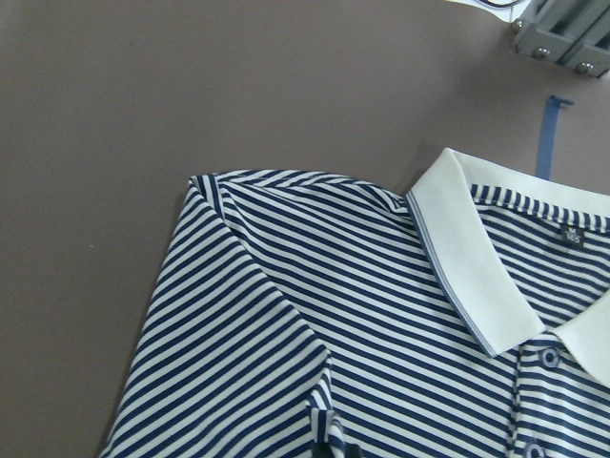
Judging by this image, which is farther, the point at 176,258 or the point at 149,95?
the point at 149,95

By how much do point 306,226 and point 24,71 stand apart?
0.641ft

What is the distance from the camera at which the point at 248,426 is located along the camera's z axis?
0.20m

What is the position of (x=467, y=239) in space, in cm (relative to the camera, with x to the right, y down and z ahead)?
(9.3, 0.4, 25.5)

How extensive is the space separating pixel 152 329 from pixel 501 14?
1.061ft

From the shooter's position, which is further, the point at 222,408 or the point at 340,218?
the point at 340,218

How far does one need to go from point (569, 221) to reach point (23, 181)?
317mm

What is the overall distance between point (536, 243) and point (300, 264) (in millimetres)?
145

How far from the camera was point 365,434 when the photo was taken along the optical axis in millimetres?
215

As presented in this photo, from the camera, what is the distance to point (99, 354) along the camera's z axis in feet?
0.71

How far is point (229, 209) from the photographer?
0.798 ft

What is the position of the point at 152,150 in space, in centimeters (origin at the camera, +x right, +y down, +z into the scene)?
(-8.9, -4.7, 25.9)

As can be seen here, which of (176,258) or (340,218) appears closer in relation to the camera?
(176,258)

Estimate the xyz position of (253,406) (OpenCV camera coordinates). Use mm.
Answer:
(-25, 83, 209)

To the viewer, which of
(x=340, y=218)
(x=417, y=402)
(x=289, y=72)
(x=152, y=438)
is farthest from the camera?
(x=289, y=72)

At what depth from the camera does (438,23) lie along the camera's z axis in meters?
0.32

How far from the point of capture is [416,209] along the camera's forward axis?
255 mm

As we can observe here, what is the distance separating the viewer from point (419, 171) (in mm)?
278

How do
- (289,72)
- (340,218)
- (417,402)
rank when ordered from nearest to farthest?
(417,402)
(340,218)
(289,72)

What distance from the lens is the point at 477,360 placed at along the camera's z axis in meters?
0.24

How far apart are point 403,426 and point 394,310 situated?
0.191ft

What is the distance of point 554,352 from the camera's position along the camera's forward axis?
0.24 m

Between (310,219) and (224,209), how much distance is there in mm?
48
